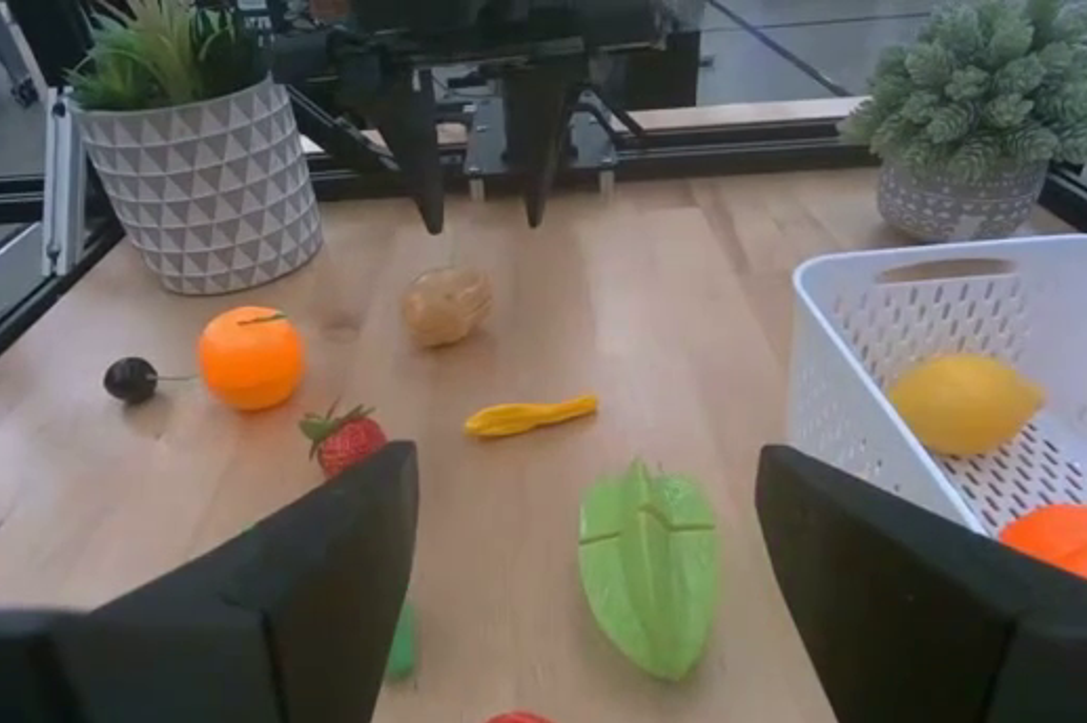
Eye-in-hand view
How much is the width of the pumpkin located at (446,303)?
Approx. 1.9 inches.
